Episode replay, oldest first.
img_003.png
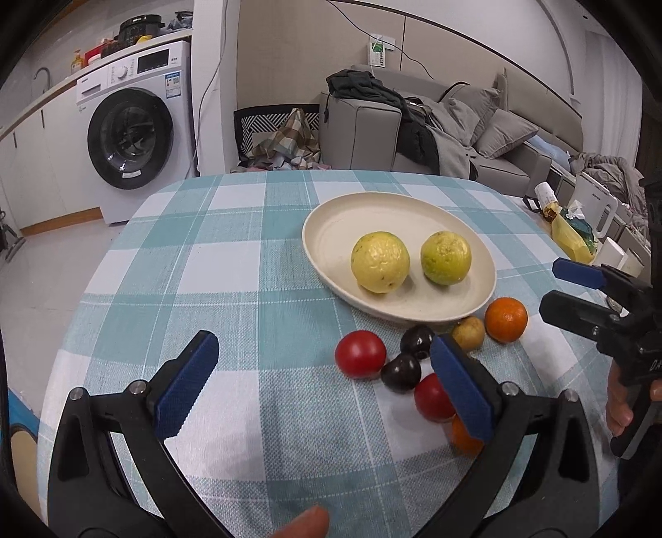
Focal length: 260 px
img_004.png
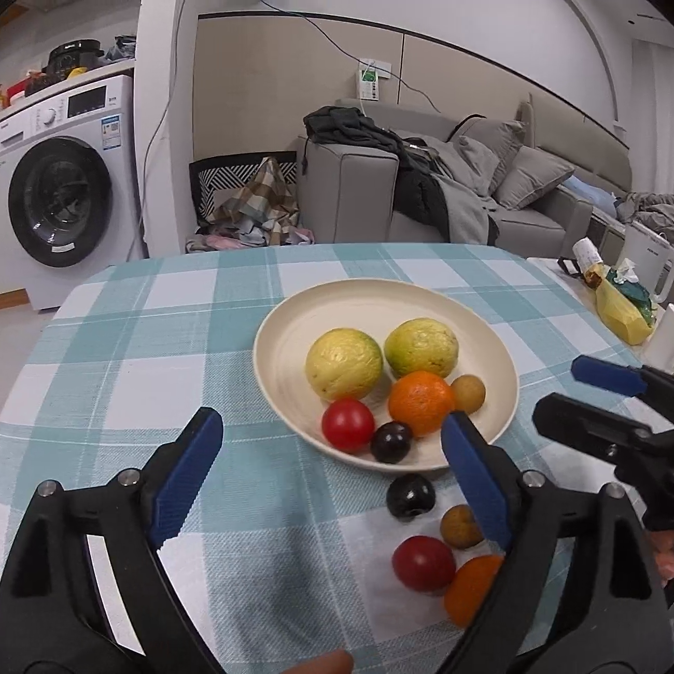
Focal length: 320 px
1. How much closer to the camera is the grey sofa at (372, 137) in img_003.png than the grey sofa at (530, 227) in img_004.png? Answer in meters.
0.246 m
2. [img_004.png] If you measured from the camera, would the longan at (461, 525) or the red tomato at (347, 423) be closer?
the longan
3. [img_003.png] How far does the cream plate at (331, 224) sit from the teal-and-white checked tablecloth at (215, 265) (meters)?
0.130 m
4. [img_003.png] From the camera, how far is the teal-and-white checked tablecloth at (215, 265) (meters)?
0.231 m
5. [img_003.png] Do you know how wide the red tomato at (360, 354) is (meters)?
0.032 m
